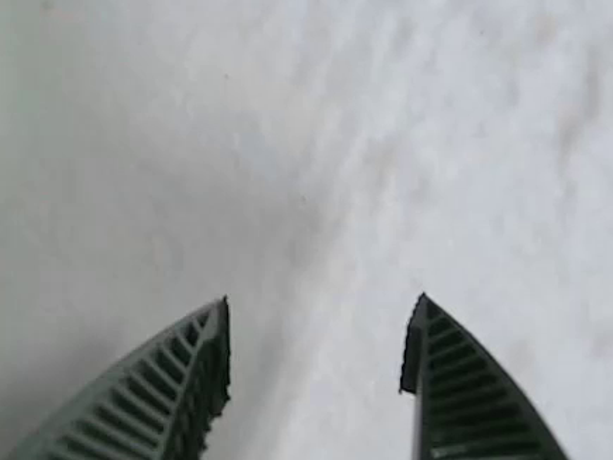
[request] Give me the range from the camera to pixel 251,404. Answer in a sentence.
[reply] I'd say 6.2 inches.
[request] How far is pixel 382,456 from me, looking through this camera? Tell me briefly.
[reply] Looks like 6.1 inches.
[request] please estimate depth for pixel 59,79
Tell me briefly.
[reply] Estimated at 6.4 inches.
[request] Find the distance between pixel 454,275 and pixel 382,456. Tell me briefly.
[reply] 1.8 inches
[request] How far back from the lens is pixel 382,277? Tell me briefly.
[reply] Close to 6.1 inches.
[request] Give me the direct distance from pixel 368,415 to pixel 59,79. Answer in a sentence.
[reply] It comes to 4.5 inches.
